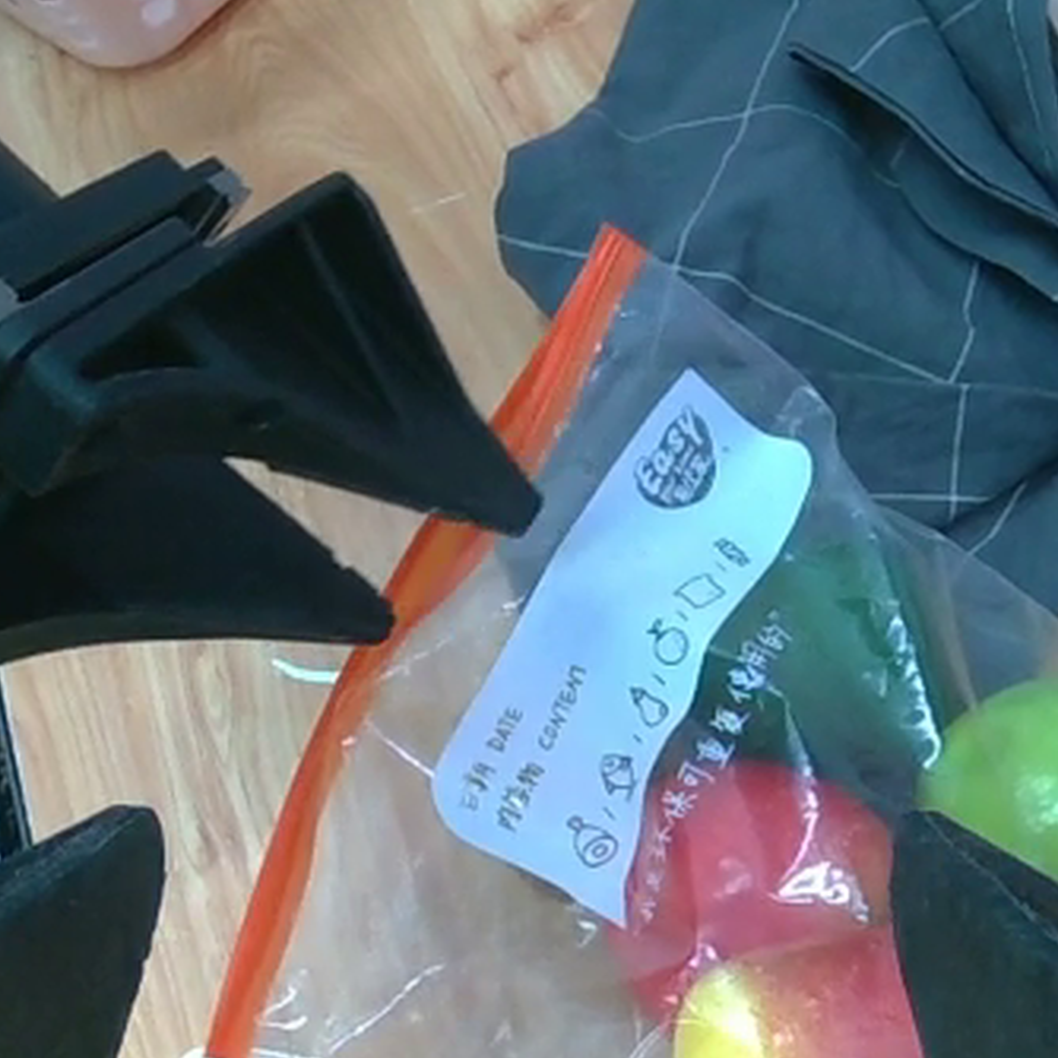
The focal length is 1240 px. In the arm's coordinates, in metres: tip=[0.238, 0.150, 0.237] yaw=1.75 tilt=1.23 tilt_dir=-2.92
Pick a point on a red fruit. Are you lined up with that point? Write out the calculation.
Red fruit: pixel (777, 863)
Going straight down, the gripper lands at: (663, 1023)
Error right in the picture ≈ 0.033 m
Error up in the picture ≈ 0.027 m
Picture right, in the arm's axes = (cos(yaw), sin(yaw)) = (cos(1.75), sin(1.75)) = (-0.178, 0.984)
Picture up, in the arm's axes = (-sin(yaw), cos(yaw)) = (-0.984, -0.178)
Move = error right × picture right + error up × picture up = 0.033 × (-0.178, 0.984) + 0.027 × (-0.984, -0.178) = (-0.032, 0.028) m
New position = tip + move = (0.238, 0.150) + (-0.032, 0.028) = (0.206, 0.178) m
Distance to move = √((-0.032)² + 0.028²) = 0.043 m
Lined up (within 0.02 m)? 0.043 ≥ 0.02, so no
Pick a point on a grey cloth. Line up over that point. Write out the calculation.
Grey cloth: pixel (831, 128)
Going straight down, the gripper lands at: (663, 1023)
Error right in the picture ≈ 0.069 m
Error up in the picture ≈ 0.289 m
Picture right, in the arm's axes = (cos(yaw), sin(yaw)) = (cos(1.75), sin(1.75)) = (-0.178, 0.984)
Picture up, in the arm's axes = (-sin(yaw), cos(yaw)) = (-0.984, -0.178)
Move = error right × picture right + error up × picture up = 0.069 × (-0.178, 0.984) + 0.289 × (-0.984, -0.178) = (-0.297, 0.016) m
New position = tip + move = (0.238, 0.150) + (-0.297, 0.016) = (-0.059, 0.166) m
Distance to move = √((-0.297)² + 0.016²) = 0.297 m
Lined up already (within 0.02 m)? 0.297 ≥ 0.02, so no
